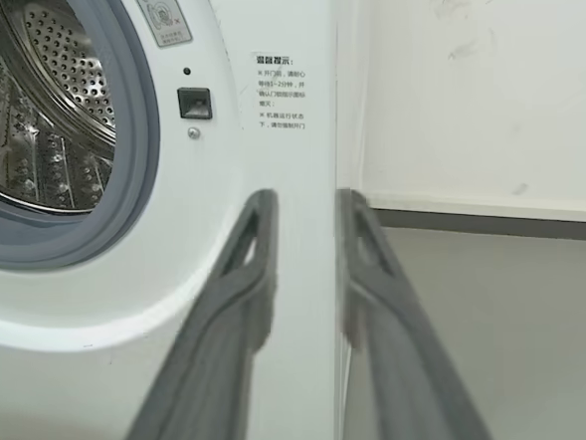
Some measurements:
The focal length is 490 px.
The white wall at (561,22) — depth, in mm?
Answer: 763 mm
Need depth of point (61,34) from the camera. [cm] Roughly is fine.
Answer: 73 cm
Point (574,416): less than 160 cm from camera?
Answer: yes
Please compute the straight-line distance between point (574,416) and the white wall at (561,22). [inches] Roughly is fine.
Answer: 23 in
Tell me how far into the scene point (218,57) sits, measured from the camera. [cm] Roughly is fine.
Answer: 30 cm
